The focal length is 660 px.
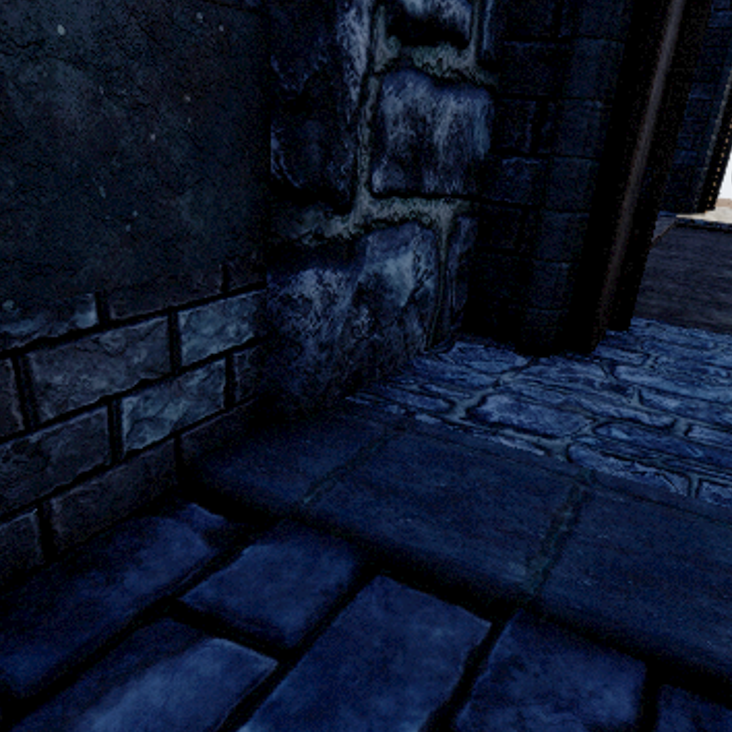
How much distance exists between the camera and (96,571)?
4.27 feet

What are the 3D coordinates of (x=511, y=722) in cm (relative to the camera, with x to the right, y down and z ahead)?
(24, 58, 101)

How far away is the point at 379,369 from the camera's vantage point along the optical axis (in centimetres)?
229

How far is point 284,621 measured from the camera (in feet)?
3.85

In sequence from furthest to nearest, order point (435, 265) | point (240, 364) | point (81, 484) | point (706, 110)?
point (706, 110) > point (435, 265) > point (240, 364) > point (81, 484)

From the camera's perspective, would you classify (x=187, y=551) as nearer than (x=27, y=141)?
No

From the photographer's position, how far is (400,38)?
1.91m

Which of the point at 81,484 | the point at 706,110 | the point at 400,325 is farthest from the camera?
the point at 706,110

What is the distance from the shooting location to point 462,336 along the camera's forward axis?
2900 mm

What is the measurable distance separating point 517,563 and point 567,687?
286 millimetres

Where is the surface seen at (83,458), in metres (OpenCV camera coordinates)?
(-0.58, 0.19, 1.35)

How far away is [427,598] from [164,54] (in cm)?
117

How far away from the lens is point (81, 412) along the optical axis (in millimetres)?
1325

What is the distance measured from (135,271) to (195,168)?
27 centimetres

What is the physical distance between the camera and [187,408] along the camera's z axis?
63.1 inches

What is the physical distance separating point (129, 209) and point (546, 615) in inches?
44.5

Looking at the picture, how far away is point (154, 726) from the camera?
96 centimetres

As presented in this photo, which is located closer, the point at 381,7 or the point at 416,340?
the point at 381,7

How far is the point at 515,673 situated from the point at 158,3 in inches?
54.0

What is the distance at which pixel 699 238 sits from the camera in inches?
257

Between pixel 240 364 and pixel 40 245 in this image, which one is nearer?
pixel 40 245

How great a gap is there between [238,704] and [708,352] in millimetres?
2672

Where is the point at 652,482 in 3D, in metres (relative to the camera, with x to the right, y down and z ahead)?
(0.76, 0.32, 1.73)
